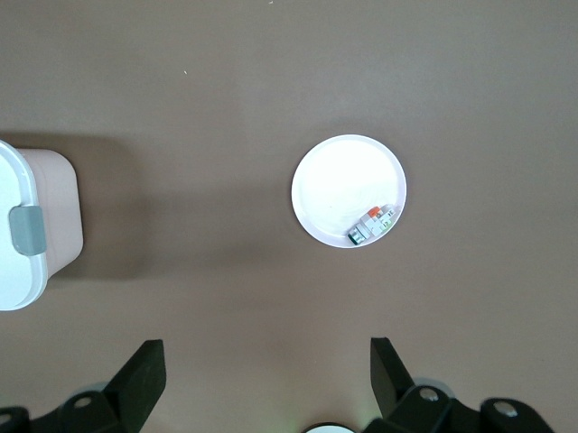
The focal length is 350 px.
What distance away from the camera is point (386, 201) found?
1.901 feet

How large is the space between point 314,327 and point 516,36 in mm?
570

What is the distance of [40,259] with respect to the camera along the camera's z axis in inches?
18.20

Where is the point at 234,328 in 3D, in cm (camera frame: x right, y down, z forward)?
(-10.5, 20.5, 64.4)

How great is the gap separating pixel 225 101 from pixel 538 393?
0.780m

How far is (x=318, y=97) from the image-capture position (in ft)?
1.797

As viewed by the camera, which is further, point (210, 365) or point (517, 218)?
point (210, 365)

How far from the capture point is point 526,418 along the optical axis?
0.091 m

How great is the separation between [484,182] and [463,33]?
0.232 metres

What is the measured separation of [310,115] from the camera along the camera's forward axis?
0.554 m

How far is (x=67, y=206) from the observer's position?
546mm

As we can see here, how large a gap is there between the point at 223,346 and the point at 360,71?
1.758ft

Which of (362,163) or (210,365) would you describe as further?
(210,365)

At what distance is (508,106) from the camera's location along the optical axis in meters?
0.542

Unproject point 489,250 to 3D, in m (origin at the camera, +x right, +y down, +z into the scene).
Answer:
(0.341, 0.056, 0.595)

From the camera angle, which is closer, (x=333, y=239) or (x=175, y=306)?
(x=333, y=239)

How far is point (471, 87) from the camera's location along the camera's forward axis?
1.762ft
